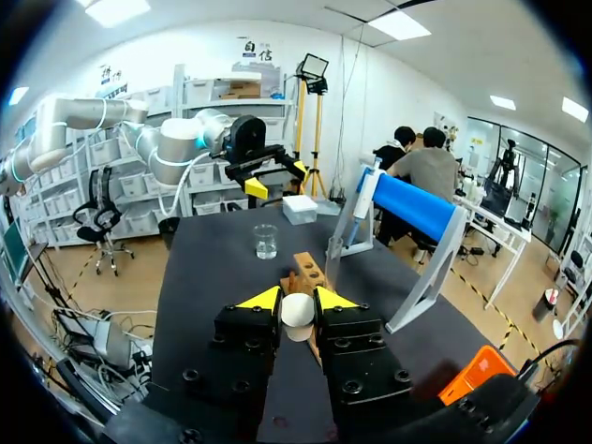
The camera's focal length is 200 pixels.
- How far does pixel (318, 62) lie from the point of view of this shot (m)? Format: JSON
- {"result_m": 1.38}
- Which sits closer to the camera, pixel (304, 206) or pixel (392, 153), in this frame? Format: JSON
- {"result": "pixel (304, 206)"}
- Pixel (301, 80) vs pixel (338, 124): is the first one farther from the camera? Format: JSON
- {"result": false}
